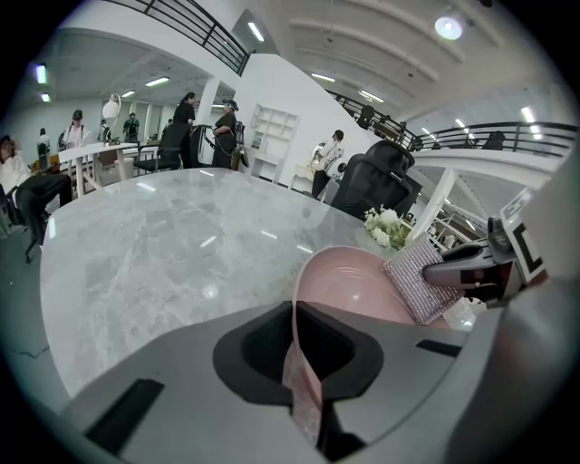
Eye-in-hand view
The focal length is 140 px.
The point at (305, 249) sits 23.1 cm from the camera.
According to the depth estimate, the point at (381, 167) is 61.8 cm from the camera.
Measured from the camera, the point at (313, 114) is 264.3 cm away.
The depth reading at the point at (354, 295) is 17.2 cm.
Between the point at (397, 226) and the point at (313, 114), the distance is 362.4 cm.
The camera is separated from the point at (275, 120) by 281.8 cm.
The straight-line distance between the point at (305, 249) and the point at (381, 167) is 71.0 cm.
